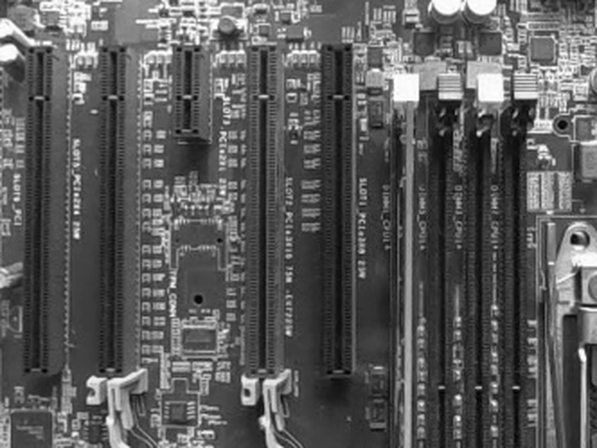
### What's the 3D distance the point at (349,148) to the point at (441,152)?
They're about 26 millimeters apart.

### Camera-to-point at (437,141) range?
194 millimeters from the camera.

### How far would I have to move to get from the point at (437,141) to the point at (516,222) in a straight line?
I get 32 millimeters.

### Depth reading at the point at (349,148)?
Around 194 millimeters.

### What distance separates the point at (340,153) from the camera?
194 millimeters.

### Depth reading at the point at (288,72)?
Close to 202 millimeters.

